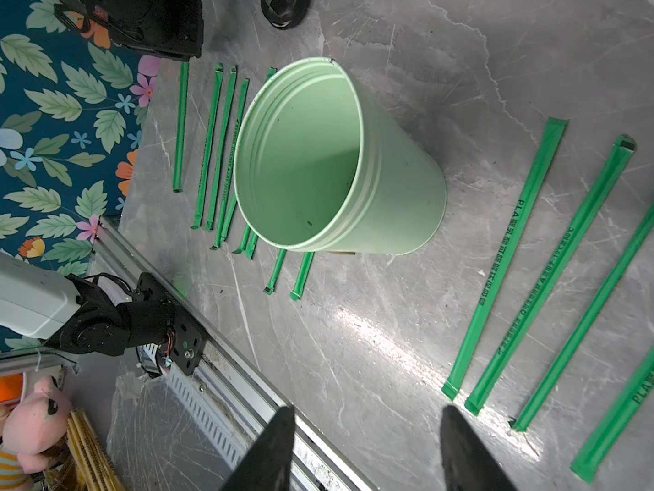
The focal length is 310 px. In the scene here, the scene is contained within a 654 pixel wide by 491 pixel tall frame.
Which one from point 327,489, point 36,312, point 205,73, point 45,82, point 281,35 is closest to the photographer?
point 327,489

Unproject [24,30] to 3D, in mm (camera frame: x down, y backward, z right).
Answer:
(-313, -536, -470)

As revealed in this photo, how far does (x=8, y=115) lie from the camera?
0.564 metres

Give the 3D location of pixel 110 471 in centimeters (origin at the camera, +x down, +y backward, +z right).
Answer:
(38.7, -60.8, -39.4)

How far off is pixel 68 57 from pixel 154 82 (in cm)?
13.2

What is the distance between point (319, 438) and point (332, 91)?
13.10 inches

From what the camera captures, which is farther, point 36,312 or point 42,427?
point 42,427

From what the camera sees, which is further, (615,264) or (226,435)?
(226,435)

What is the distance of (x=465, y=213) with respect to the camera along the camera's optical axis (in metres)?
0.270

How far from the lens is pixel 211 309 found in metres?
0.477

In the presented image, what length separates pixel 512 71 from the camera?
9.96 inches

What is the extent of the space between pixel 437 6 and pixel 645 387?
0.346m

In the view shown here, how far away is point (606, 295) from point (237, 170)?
0.897ft

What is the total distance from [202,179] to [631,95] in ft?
1.675

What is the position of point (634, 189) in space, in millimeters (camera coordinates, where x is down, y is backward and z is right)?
(-38, -201, 222)

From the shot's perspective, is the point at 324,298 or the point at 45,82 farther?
the point at 45,82

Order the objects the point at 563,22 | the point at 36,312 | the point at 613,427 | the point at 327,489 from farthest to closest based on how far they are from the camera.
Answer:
1. the point at 36,312
2. the point at 327,489
3. the point at 563,22
4. the point at 613,427

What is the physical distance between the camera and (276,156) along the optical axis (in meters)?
0.239

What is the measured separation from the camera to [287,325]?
38.8cm

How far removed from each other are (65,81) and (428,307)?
0.708 m

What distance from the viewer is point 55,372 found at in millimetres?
754

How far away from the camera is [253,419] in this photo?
41.2 centimetres

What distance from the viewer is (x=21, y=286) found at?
1.173 ft
